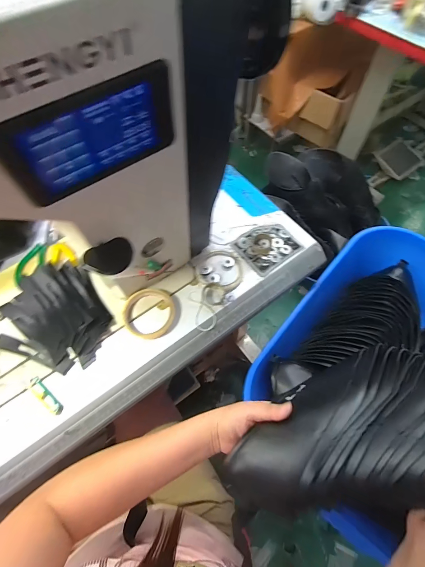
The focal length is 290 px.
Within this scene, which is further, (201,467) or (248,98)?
(248,98)

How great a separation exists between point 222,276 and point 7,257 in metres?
0.42

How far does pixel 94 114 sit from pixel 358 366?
37.2cm

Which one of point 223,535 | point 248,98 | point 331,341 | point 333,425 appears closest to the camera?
point 333,425

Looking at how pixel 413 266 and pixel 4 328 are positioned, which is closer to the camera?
pixel 4 328

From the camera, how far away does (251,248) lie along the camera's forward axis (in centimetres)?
58.2

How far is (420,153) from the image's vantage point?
1716 mm

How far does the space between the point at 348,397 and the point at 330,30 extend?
1.49 metres

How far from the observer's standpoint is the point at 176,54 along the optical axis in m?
0.22

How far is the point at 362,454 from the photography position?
0.954 ft

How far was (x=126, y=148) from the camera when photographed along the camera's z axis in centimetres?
26.5

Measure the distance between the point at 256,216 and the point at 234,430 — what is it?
1.446ft

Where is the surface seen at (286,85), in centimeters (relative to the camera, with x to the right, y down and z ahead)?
(33.0, -88.8, 128.9)

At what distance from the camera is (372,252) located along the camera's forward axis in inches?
27.45

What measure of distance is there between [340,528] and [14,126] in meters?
0.61

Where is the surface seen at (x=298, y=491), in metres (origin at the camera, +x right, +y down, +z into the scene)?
(0.089, 0.215, 0.297)

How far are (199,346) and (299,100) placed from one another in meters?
1.41

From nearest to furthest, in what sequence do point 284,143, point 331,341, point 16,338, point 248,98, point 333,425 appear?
1. point 333,425
2. point 16,338
3. point 331,341
4. point 248,98
5. point 284,143

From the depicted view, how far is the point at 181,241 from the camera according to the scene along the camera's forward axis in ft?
1.60

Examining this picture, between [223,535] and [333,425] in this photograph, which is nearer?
[333,425]

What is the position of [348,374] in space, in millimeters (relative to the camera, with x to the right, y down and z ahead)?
(161, 108, 339)

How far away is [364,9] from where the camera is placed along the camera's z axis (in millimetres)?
1059

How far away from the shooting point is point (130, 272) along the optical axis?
45.2 centimetres
